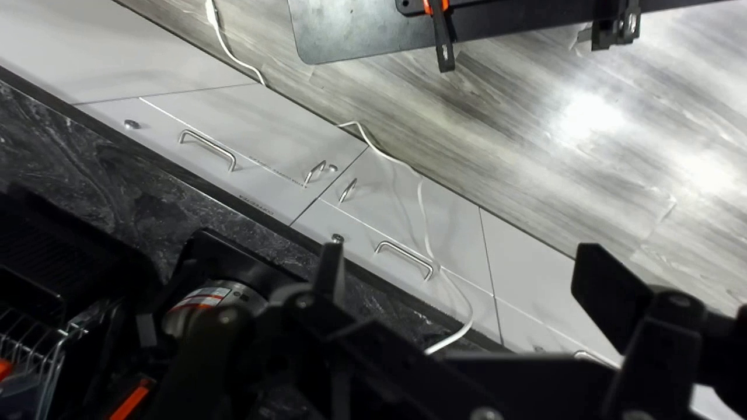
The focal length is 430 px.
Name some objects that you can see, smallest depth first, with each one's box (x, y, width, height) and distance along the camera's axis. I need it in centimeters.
1. metal wire rack: [0, 302, 107, 118]; 68.3 cm
2. white cabinet: [291, 200, 210, 142]; 77.6 cm
3. white cabinet: [0, 0, 254, 104]; 93.4 cm
4. white cabinet: [78, 84, 288, 140]; 96.0 cm
5. white cabinet: [322, 149, 171, 146]; 108.5 cm
6. white cabinet: [481, 210, 139, 153]; 108.8 cm

